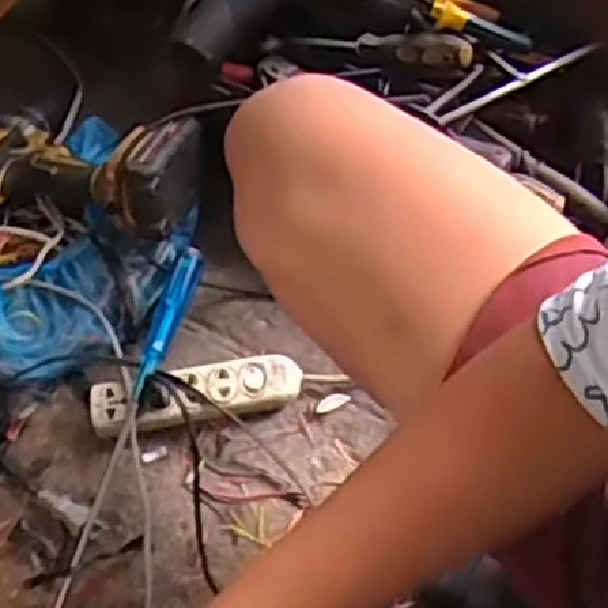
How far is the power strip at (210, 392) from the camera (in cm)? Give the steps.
Endpoints: (88, 413), (304, 377)
True size ≈ 19.5 cm
Size in the image = sqrt((304 - 88)^2 + (413 - 377)^2) = 219 px
Focal length ≈ 930 px
Depth = focal length * true size / size in the image = 930 * 19.5 / 219 = 82.8 cm
